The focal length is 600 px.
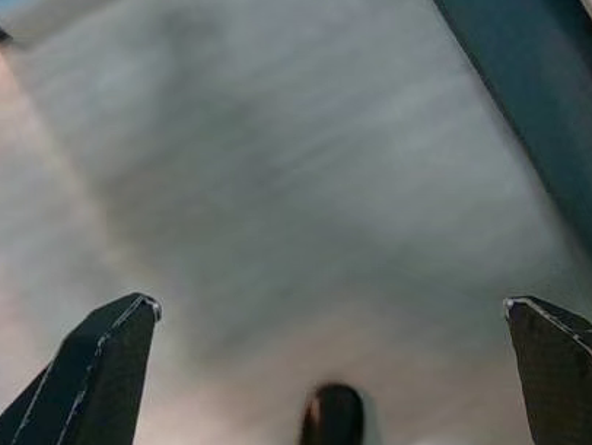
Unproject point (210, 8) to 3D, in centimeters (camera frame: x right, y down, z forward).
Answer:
(-9.8, -24.6, 67.9)

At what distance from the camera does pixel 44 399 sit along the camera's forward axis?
76 millimetres

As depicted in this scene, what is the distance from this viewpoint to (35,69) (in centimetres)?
68.5

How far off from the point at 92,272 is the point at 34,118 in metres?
0.193

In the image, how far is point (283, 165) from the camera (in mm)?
656

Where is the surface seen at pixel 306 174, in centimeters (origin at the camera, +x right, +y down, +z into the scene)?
(1.2, -5.4, 65.4)

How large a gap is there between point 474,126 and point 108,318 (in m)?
0.609

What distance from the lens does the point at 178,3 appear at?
681 millimetres

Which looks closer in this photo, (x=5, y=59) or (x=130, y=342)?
(x=130, y=342)

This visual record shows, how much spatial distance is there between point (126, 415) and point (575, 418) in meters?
0.068

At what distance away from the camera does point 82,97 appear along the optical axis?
677 mm

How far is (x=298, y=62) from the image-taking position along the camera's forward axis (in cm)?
66.6

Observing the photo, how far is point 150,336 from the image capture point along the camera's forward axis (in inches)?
4.40

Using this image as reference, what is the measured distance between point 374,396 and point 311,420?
0.073 m

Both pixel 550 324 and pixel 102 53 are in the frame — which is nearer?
pixel 550 324

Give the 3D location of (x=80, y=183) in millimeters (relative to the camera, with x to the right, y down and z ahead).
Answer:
(-242, -45, 665)

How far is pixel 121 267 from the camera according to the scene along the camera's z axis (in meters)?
0.655

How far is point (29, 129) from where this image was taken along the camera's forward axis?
68.3cm

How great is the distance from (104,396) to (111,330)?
0.011 metres

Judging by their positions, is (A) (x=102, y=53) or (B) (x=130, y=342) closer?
(B) (x=130, y=342)
